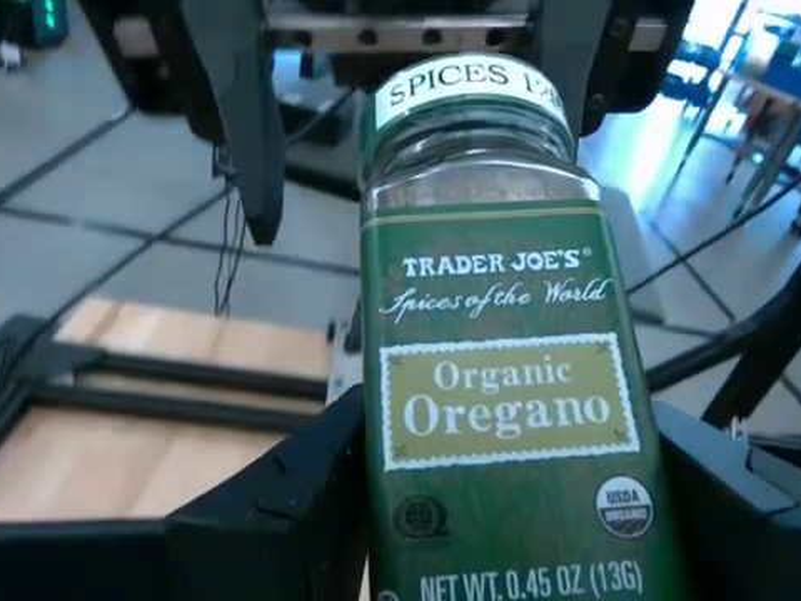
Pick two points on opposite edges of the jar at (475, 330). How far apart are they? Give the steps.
Real span ≈ 4.1 cm
Opposite edges: (363, 335), (630, 325)
Span in pixels = √((630 − 363)² + (335 − 325)²) = 267 px
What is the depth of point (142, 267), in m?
2.016
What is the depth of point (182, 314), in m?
0.643
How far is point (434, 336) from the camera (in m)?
0.082
